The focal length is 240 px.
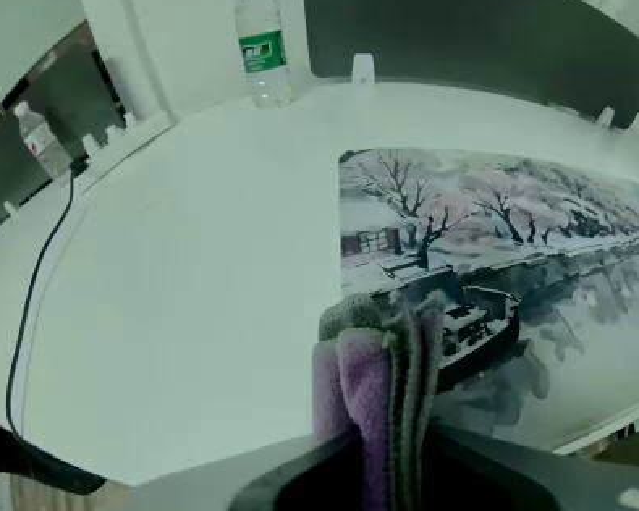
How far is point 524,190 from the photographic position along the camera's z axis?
20.0cm

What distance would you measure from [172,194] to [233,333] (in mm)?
211

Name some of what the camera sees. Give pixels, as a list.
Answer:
- dark partition (479, 16)

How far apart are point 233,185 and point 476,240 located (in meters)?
0.238

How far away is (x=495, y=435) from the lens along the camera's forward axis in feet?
0.272

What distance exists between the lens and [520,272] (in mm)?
142

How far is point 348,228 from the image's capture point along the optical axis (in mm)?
193

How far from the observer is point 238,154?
31.0cm

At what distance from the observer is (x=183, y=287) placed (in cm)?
18.9

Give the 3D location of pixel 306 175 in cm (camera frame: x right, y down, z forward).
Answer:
(-1.4, -8.0, 25.1)

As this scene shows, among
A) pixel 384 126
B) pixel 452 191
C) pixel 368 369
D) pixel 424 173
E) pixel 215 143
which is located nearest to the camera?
pixel 368 369

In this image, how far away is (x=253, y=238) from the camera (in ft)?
0.675

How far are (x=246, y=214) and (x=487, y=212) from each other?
0.698 feet

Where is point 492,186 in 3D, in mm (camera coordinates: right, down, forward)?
(166, -77, 206)

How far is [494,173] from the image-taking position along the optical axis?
221 mm

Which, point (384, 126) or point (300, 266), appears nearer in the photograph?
point (300, 266)

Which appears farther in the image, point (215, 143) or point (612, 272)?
point (215, 143)

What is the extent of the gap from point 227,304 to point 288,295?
4.5 centimetres
